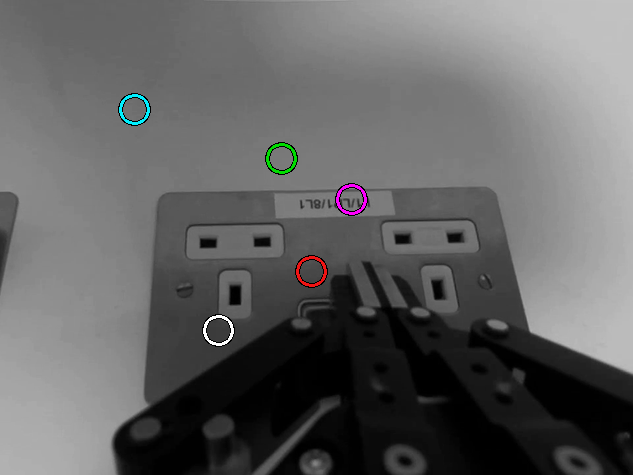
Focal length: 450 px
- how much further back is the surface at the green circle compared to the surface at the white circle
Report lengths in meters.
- 0.031 m.
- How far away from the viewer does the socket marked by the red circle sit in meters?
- 0.183 m.
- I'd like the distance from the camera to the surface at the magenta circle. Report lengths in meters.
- 0.197 m.
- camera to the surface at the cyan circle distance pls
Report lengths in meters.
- 0.204 m.
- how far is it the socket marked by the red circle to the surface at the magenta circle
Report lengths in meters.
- 0.037 m.
